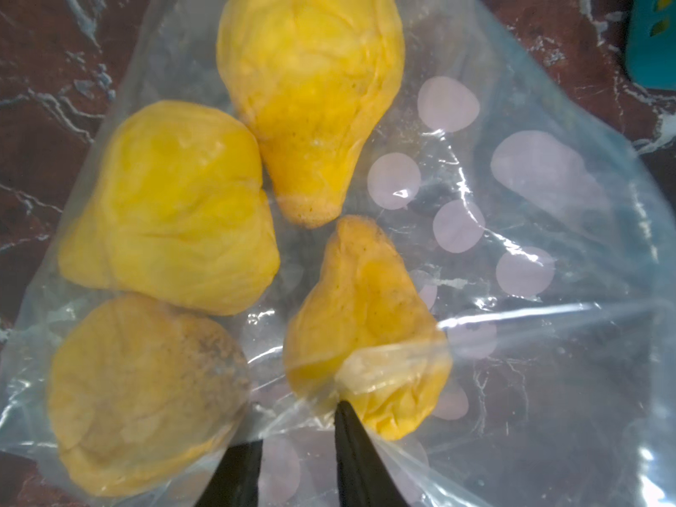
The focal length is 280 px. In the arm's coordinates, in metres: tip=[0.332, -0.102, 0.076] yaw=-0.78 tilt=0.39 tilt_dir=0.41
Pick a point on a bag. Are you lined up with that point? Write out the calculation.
Bag: pixel (467, 182)
Going straight down, the gripper lands at: (282, 337)
Gap right in the picture ≈ 0.101 m
Gap up in the picture ≈ 0.079 m
Picture right, in the arm's axes = (cos(yaw), sin(yaw)) = (cos(-0.78), sin(-0.78)) = (0.711, -0.703)
Picture up, in the arm's axes = (-sin(yaw), cos(yaw)) = (0.703, 0.711)
Move = gap right × picture right + gap up × picture up = 0.101 × (0.711, -0.703) + 0.079 × (0.703, 0.711) = (0.127, -0.015) m
New position = tip + move = (0.332, -0.102) + (0.127, -0.015) = (0.459, -0.117) m
Distance to move = √(0.127² + (-0.015)²) = 0.128 m
Lined up (within 0.02 m)? 0.128 ≥ 0.02, so no
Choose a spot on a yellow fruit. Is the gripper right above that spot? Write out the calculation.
Yellow fruit: pixel (309, 57)
Going straight down, the gripper lands at: (282, 337)
Gap right in the picture ≈ 0.005 m
Gap up in the picture ≈ 0.109 m
Picture right, in the arm's axes = (cos(yaw), sin(yaw)) = (cos(-0.78), sin(-0.78)) = (0.711, -0.703)
Picture up, in the arm's axes = (-sin(yaw), cos(yaw)) = (0.703, 0.711)
Move = gap right × picture right + gap up × picture up = 0.005 × (0.711, -0.703) + 0.109 × (0.703, 0.711) = (0.080, 0.074) m
New position = tip + move = (0.332, -0.102) + (0.080, 0.074) = (0.412, -0.028) m
Distance to move = √(0.080² + 0.074²) = 0.109 m
Lined up (within 0.02 m)? 0.109 ≥ 0.02, so no
